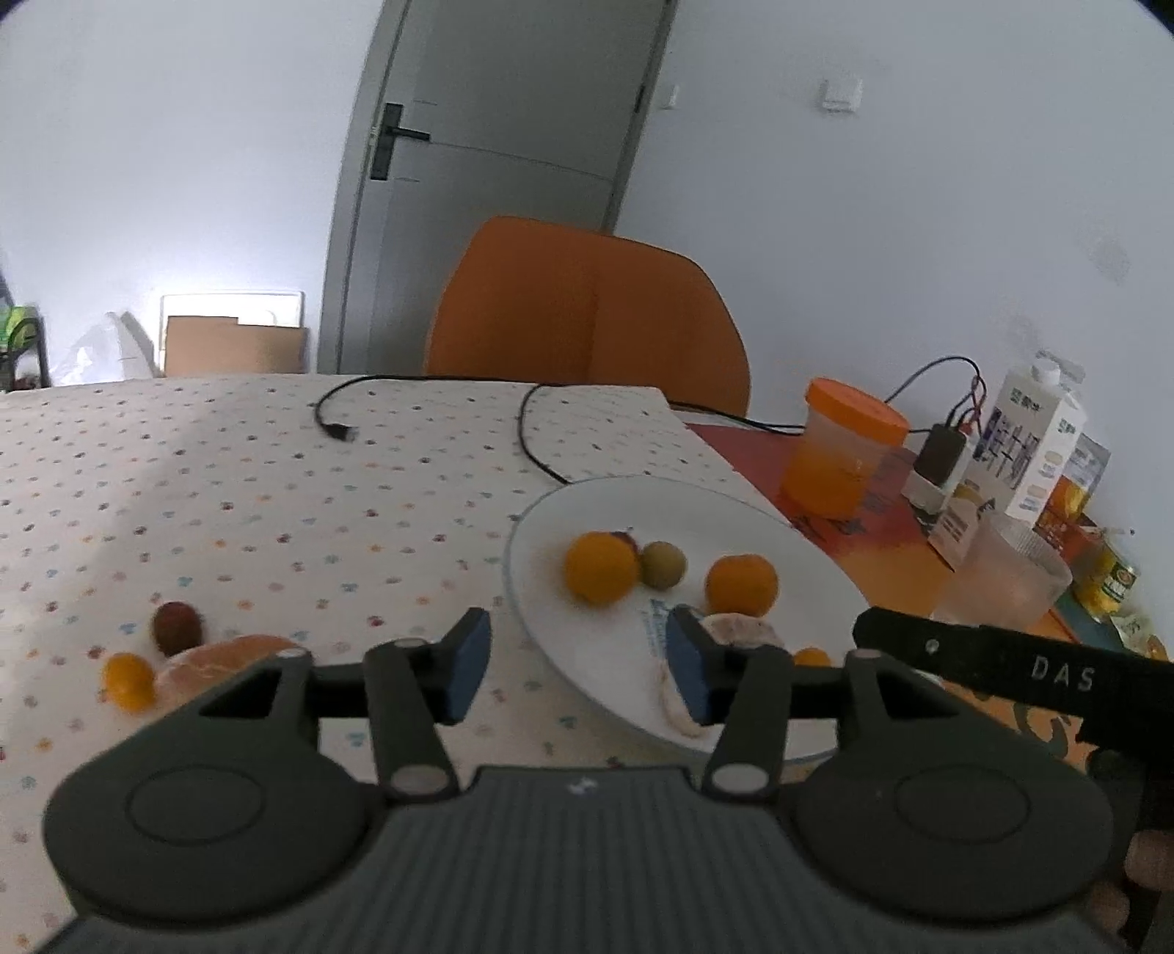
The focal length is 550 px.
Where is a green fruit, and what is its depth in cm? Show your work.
Position in the image: (662, 564)
Edges: (650, 587), (671, 544)
Span in the image = √((671 − 650)² + (587 − 544)²) = 48 px
Actual span ≈ 2.7 cm
Distance from the camera = focal length × actual span / span in the image = 550 × 2.7 / 48 = 30.9 cm
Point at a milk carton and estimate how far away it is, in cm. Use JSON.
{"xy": [1033, 428], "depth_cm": 36.1}
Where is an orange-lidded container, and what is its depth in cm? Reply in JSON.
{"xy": [850, 432], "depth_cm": 42.3}
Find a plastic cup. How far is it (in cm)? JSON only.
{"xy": [1009, 581], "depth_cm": 27.3}
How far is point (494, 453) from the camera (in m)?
0.403
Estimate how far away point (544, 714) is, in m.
0.219
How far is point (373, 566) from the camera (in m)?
0.270
